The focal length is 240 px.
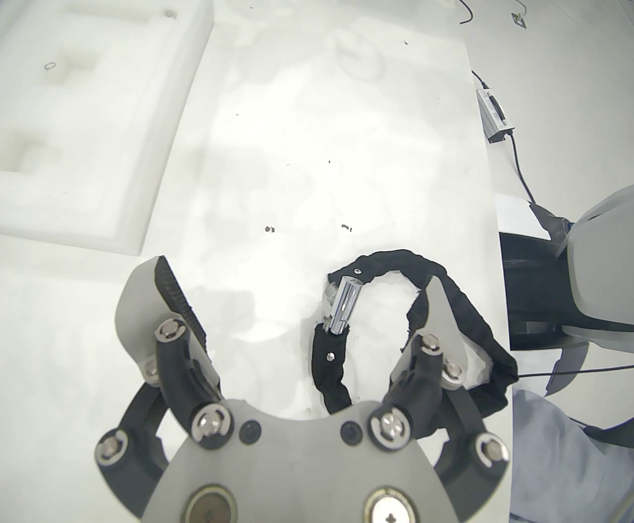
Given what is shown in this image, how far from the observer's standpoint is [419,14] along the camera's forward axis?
348mm

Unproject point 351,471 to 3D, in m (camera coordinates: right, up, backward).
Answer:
(0.011, -0.047, -0.052)

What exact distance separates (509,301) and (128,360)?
0.840 m

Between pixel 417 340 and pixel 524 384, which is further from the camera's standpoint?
pixel 524 384

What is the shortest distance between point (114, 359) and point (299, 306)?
0.529ft

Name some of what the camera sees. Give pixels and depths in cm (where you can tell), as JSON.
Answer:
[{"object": "black looped chain lock", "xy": [396, 260]}, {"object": "white foam tray", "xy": [163, 148], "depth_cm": 21.8}]

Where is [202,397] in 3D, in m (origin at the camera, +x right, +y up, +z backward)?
(-0.029, -0.039, -0.068)

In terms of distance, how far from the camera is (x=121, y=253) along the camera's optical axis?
0.200 m

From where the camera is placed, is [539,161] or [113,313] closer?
[113,313]

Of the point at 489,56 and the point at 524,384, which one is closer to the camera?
the point at 524,384

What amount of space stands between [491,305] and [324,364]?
0.219 m

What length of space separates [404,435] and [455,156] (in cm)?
35.5

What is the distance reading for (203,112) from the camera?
0.803ft

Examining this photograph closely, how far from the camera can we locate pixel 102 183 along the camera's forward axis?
0.575ft

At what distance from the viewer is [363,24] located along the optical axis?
1.041ft

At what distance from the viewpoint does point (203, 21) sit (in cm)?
24.0

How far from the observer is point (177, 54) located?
210 millimetres

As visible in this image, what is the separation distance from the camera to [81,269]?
0.194 meters
